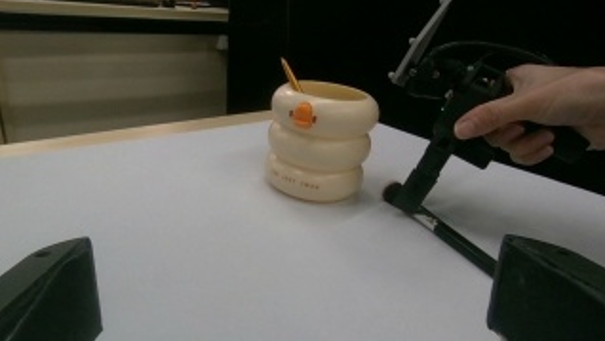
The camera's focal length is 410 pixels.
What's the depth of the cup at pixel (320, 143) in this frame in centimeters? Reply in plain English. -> The cup at pixel (320, 143) lies at roughly 37 cm from the camera.
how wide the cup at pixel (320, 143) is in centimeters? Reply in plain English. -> The true width of the cup at pixel (320, 143) is 10 cm.
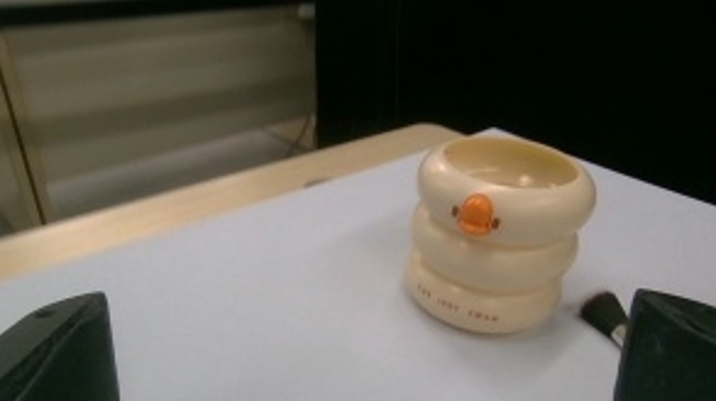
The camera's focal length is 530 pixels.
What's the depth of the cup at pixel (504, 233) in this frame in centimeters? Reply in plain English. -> The cup at pixel (504, 233) lies at roughly 28 cm from the camera.
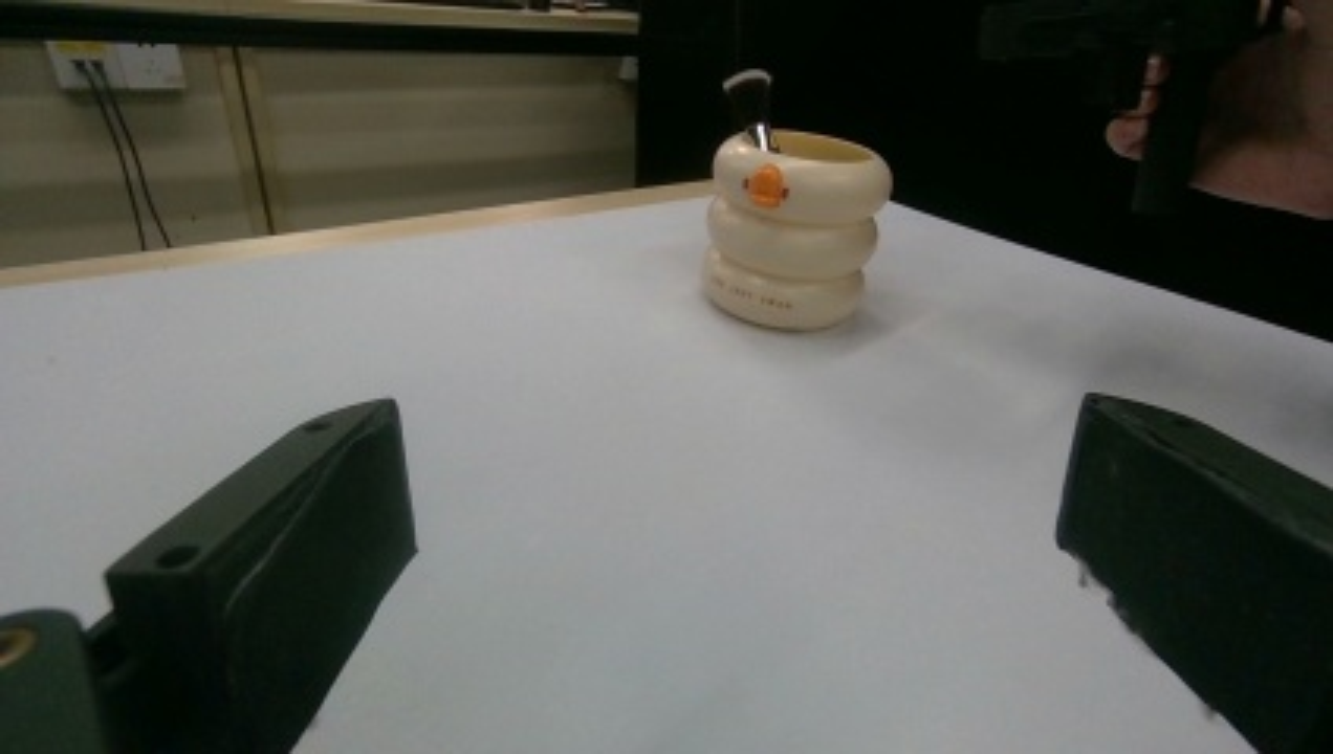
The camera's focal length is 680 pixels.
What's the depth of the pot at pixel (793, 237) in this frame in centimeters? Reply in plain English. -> The pot at pixel (793, 237) lies at roughly 37 cm from the camera.
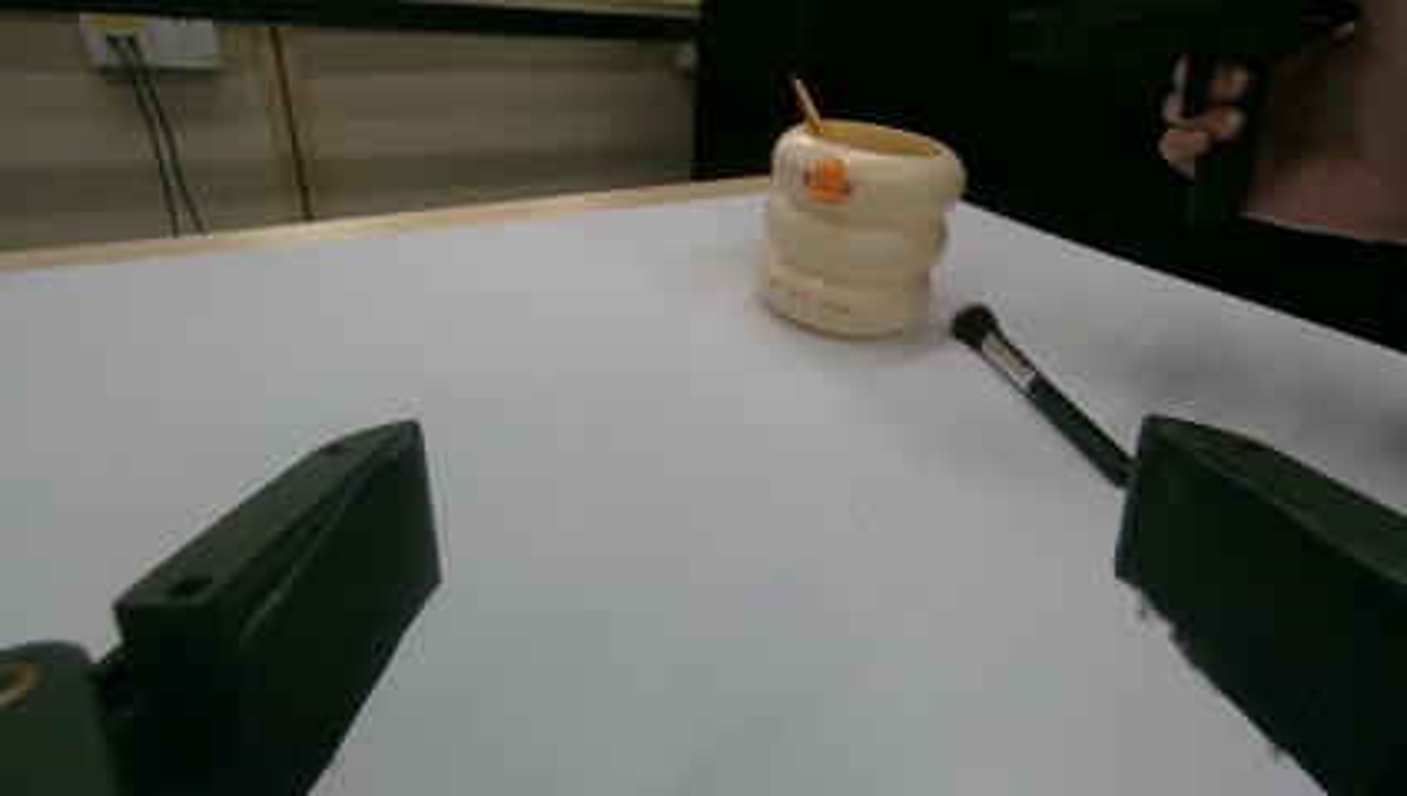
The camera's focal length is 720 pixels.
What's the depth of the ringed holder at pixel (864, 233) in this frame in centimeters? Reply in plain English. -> The ringed holder at pixel (864, 233) lies at roughly 36 cm from the camera.
